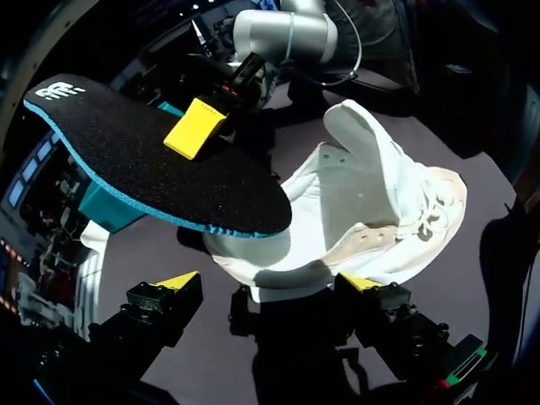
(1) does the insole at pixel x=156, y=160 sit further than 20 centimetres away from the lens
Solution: no
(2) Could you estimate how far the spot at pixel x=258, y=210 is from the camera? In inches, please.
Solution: 4.2
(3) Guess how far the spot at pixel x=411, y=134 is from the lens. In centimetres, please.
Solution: 25.6
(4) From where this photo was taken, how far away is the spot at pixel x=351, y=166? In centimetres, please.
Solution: 13.8
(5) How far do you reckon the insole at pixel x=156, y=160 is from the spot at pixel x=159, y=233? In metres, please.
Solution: 0.314
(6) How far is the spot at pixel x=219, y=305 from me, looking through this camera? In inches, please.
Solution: 8.3
